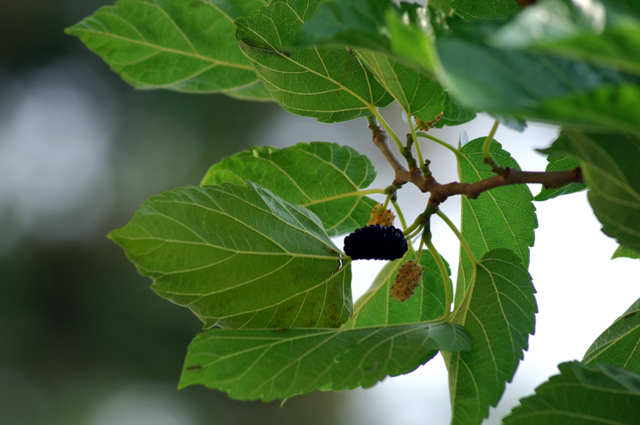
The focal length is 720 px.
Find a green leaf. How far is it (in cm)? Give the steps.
Pixel: (311, 357)
Opposite edges: (183, 369), (469, 343)
Size in pixels = √((469 - 183)² + (369 - 343)²) = 287 px
True size ≈ 10.0 cm
Depth = focal length · true size / size in pixels = 720 · 10.0 / 287 = 25.1 cm
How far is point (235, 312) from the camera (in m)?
0.28
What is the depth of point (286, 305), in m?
0.28
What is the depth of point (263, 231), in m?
0.28
